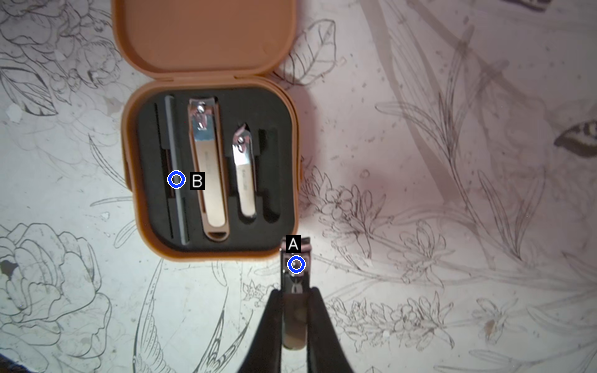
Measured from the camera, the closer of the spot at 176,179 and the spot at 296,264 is the spot at 296,264.
